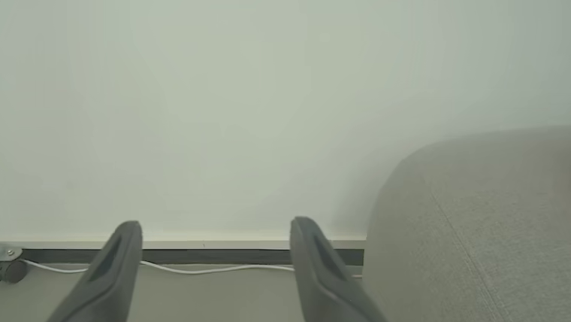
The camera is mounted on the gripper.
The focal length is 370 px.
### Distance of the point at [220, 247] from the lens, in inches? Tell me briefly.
The estimated depth of the point at [220, 247] from the camera is 31.2in.

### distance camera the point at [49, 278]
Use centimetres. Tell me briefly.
The point at [49, 278] sits 77.5cm from the camera.

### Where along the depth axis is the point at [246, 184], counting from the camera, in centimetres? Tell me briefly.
Seen from the camera, the point at [246, 184] lies at a depth of 73.0cm.

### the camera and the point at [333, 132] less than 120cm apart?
Yep.

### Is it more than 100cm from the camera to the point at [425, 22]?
Nope.

